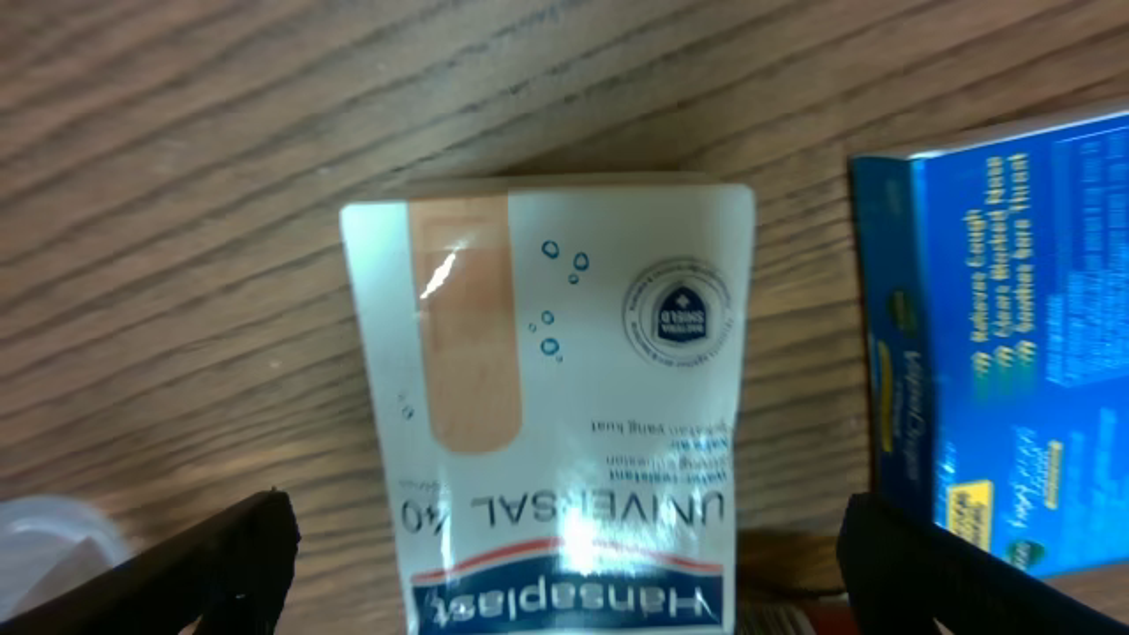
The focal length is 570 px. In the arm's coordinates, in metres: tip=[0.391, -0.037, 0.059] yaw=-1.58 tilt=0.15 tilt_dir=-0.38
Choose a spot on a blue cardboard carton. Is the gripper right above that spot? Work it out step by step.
Blue cardboard carton: at (994, 228)
Spot straight below the gripper: (552, 442)
Gap right in the picture ≈ 0.092 m
Gap up in the picture ≈ 0.045 m
Picture right, in the arm's axes = (cos(yaw), sin(yaw)) = (cos(-1.58), sin(-1.58)) = (-0.009, -1.000)
Picture up, in the arm's axes = (-sin(yaw), cos(yaw)) = (1.000, -0.009)
Move = gap right × picture right + gap up × picture up = 0.092 × (-0.009, -1.000) + 0.045 × (1.000, -0.009) = (0.044, -0.092) m
Target = tip + move = (0.391, -0.037) + (0.044, -0.092) = (0.435, -0.129) m
Length of the move = √(0.044² + (-0.092)²) = 0.102 m
Lined up (within 0.02 m)? 0.102 ≥ 0.02, so no
